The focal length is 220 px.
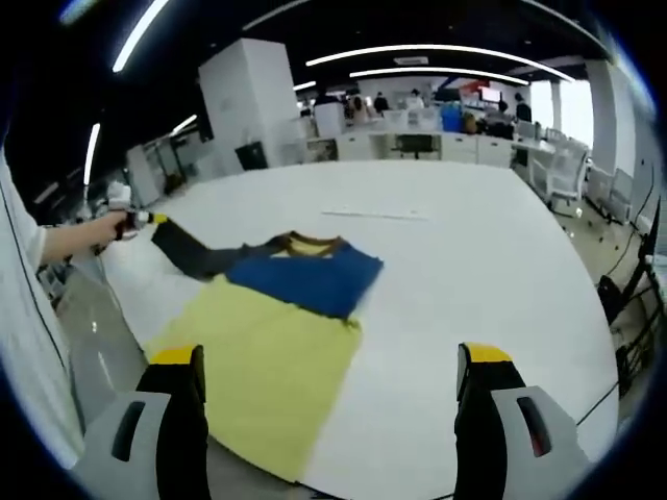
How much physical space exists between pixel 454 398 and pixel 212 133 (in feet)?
12.993

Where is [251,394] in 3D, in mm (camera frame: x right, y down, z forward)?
(-105, 194, 238)

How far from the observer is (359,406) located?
0.211 metres

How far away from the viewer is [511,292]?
280 mm

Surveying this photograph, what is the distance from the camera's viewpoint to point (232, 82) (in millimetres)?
2226

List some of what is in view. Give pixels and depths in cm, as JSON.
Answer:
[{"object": "dark sleeve", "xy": [188, 247], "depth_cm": 52.0}, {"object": "yellow-and-blue garment", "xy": [276, 343], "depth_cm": 30.5}, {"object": "white table", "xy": [468, 250], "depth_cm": 39.1}]

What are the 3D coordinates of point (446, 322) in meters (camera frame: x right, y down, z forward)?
(0.170, 0.105, 0.279)

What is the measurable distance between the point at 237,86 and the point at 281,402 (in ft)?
11.240

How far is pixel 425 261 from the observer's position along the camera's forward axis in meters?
0.393

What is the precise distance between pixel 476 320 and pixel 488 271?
12.1cm

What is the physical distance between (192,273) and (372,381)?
1.675 feet

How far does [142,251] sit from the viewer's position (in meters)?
0.742

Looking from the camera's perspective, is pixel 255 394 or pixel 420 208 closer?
pixel 255 394

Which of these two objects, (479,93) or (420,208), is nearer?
(420,208)

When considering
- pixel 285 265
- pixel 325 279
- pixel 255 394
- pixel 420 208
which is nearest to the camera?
pixel 255 394

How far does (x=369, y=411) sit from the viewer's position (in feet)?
0.665

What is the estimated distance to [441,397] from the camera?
194 mm

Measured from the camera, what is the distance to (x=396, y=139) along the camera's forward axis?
3.018 m
